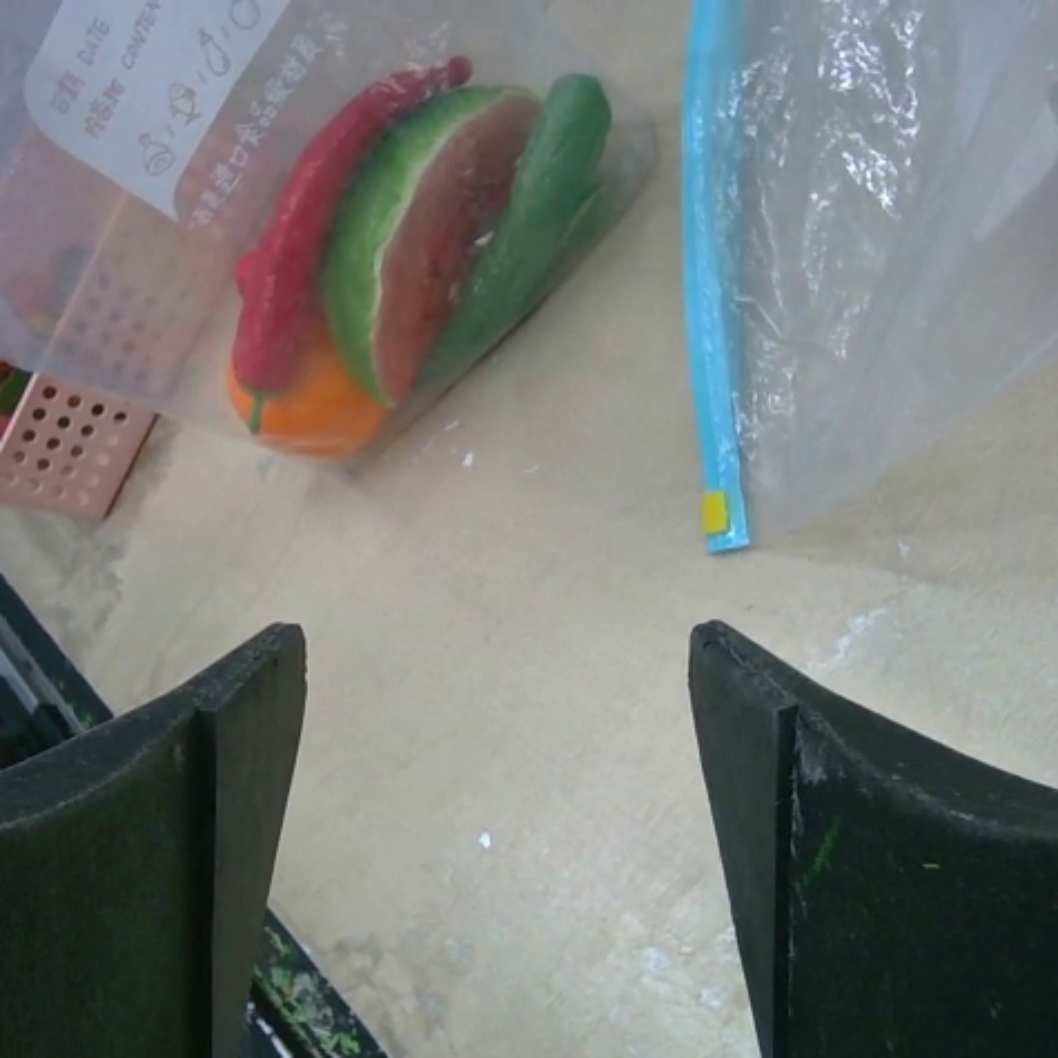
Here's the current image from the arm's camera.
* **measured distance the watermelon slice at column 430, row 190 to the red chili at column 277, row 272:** 6.7 cm
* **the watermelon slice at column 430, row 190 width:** 5.4 cm
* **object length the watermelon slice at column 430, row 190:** 11.9 cm
